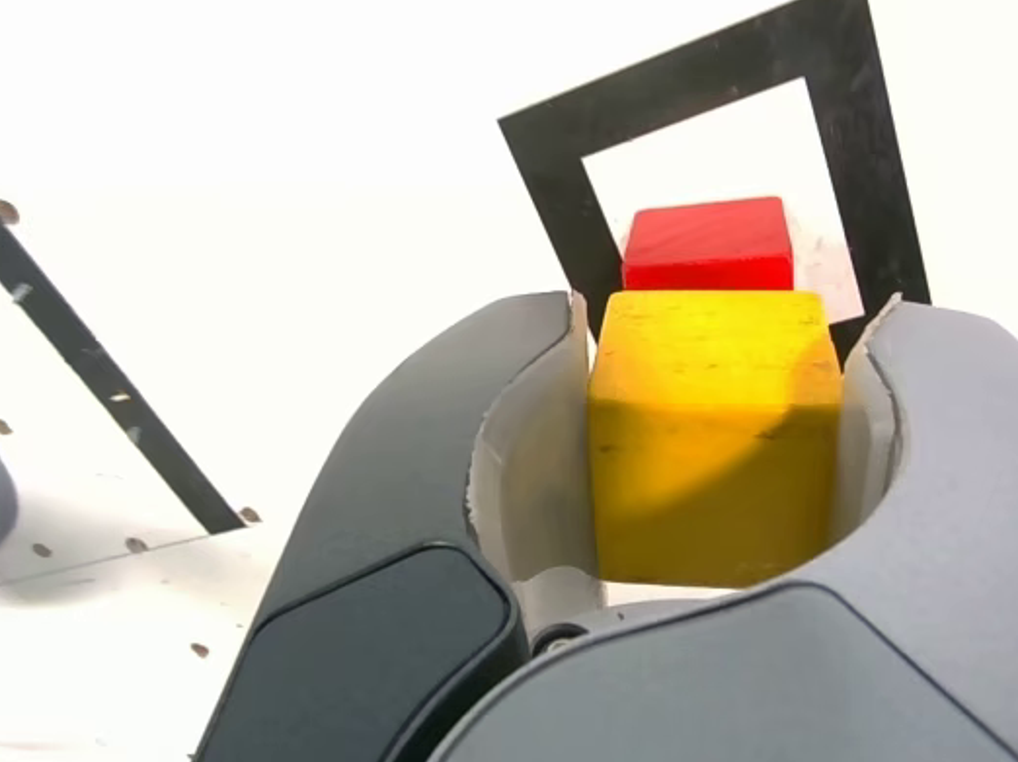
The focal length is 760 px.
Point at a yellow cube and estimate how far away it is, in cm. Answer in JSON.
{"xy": [710, 433], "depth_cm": 11.2}
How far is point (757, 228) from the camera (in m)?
0.188
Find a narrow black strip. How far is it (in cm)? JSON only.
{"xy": [90, 361], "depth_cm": 27.3}
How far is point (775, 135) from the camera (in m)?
0.197
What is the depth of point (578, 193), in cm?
21.3
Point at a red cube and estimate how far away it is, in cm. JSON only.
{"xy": [706, 244], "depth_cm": 18.5}
